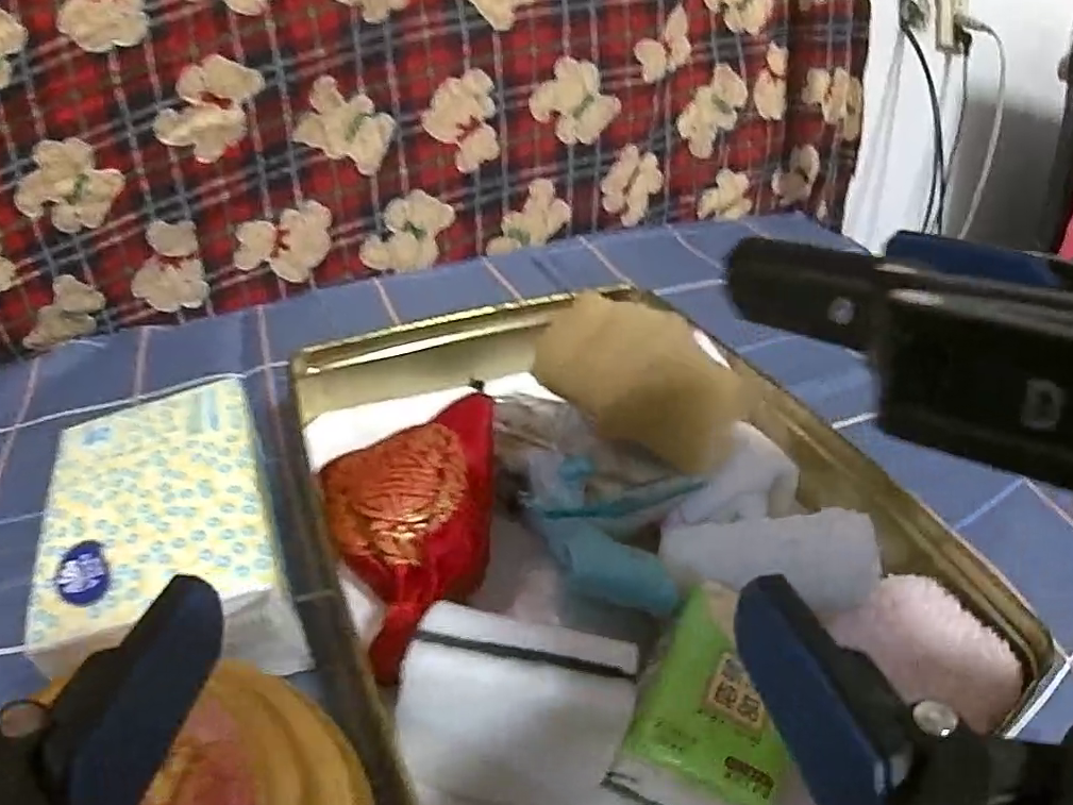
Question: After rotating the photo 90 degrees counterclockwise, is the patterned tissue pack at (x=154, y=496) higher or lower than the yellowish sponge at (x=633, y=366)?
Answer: lower

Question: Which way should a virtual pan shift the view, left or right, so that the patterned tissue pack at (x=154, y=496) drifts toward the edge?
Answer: right

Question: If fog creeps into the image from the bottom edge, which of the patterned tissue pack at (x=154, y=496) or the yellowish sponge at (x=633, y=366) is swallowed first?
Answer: the patterned tissue pack

